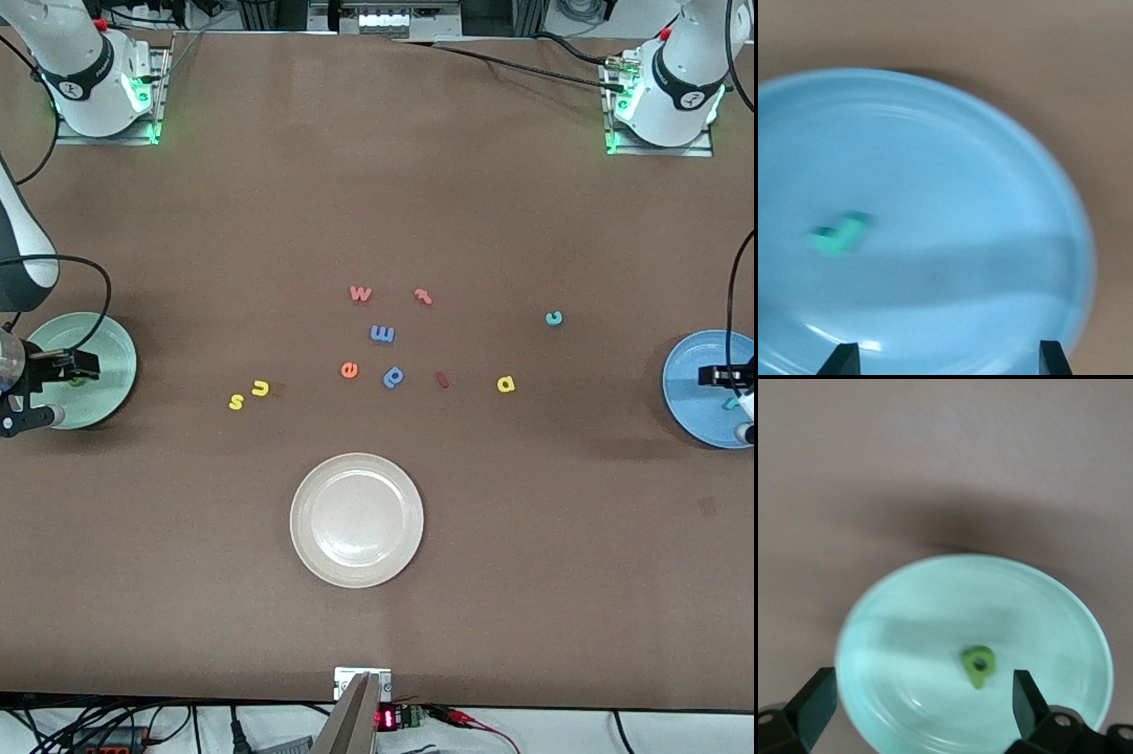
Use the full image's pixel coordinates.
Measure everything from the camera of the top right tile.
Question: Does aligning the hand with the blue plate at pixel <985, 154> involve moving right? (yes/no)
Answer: Yes

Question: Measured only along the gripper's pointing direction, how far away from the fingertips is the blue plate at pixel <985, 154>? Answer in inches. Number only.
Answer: 1.2

